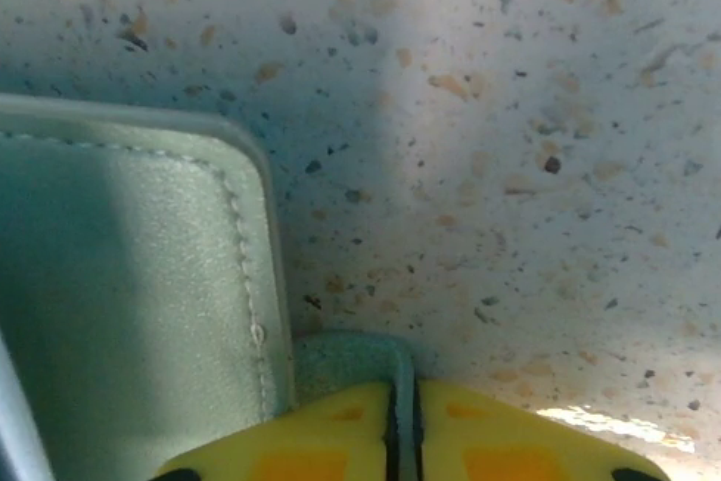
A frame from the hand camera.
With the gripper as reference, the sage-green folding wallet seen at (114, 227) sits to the left.
